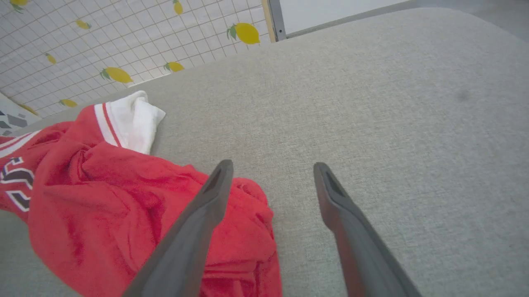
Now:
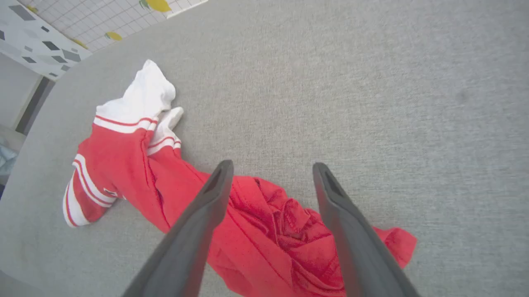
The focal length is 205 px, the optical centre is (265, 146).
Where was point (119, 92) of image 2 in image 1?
hidden
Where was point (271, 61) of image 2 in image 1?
[216, 131]
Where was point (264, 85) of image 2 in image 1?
[208, 154]
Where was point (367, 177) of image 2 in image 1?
[314, 252]
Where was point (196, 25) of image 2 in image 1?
[148, 97]
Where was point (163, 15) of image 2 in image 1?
[124, 85]
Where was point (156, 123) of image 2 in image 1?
moved
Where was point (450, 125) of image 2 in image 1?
[384, 187]
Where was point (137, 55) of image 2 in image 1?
hidden
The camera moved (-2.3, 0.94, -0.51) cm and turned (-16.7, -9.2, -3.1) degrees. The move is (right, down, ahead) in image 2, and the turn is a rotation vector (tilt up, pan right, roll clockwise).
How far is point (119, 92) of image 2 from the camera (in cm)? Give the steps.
Match in image 1: hidden, so can't triangulate
Depth: about 32.5 cm
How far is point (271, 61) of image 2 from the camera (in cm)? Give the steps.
Match in image 1: (216, 131)
Lens distortion: small
With the camera's turn undone = (216, 131) rotated by (16.7, 9.2, 3.1) degrees = (250, 67)
Disparity in x = 250 - 271 = -21 px
Pixels from centre = 250 - 265 = -15 px
Depth = (focal length * move right - pixels from centre * move ahead) / disparity = (205 * (-2.3) - (-15) * (-0.51)) / (-21) = (-471.5 - 7.65) / (-21) = -479.15 / (-21) = 22.8 cm
